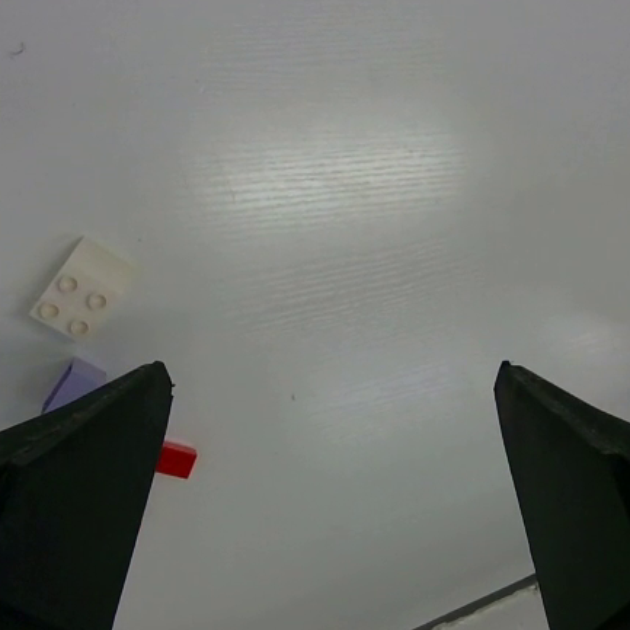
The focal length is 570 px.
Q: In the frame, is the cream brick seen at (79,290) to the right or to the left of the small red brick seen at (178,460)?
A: left
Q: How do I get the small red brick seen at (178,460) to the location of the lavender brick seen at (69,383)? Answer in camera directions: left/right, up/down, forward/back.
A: left: 4.0 centimeters, up: 5.1 centimeters and back: 4.8 centimeters
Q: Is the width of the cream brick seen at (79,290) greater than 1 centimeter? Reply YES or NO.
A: YES
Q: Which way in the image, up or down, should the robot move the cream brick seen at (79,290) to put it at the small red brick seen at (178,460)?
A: down
